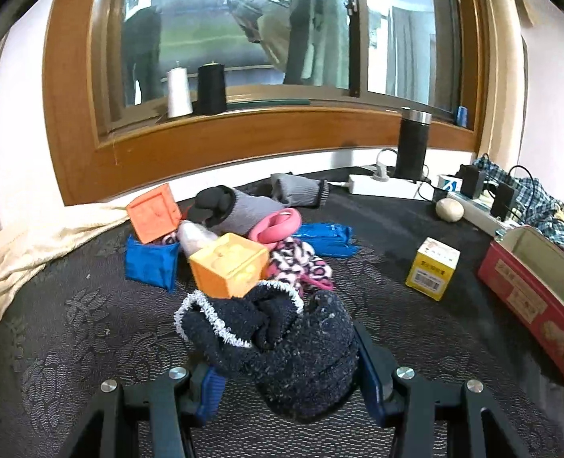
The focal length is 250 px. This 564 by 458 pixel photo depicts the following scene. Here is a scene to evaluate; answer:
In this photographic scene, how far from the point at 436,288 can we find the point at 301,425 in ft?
0.623

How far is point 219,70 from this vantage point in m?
0.397

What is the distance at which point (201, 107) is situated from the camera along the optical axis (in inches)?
16.87

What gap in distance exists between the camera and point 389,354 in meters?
0.079

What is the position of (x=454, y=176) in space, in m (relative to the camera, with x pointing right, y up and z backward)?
(0.633, 0.217, -0.740)

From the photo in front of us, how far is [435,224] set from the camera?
37.0 cm

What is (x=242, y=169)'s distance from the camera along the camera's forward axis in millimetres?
528

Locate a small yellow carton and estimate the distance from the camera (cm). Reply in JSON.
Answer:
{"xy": [433, 268], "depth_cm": 21.5}

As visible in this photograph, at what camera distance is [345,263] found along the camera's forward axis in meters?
0.283

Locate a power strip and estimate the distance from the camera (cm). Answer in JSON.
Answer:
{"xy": [385, 184], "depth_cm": 46.0}

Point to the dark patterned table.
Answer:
(70, 340)

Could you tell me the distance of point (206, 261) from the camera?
0.209m

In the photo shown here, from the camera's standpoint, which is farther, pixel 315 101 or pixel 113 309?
pixel 315 101

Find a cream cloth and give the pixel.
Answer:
(38, 240)

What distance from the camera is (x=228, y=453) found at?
0.108m

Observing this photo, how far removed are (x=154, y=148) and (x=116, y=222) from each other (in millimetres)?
164

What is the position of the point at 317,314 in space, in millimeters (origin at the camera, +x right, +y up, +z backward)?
(13, -31, -85)

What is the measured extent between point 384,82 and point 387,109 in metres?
0.152

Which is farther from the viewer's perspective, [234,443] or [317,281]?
[317,281]

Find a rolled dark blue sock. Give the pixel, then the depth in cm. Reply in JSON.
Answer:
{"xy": [289, 348], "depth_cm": 7.7}

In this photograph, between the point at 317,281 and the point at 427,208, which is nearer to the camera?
the point at 317,281

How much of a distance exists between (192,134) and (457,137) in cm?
106.3
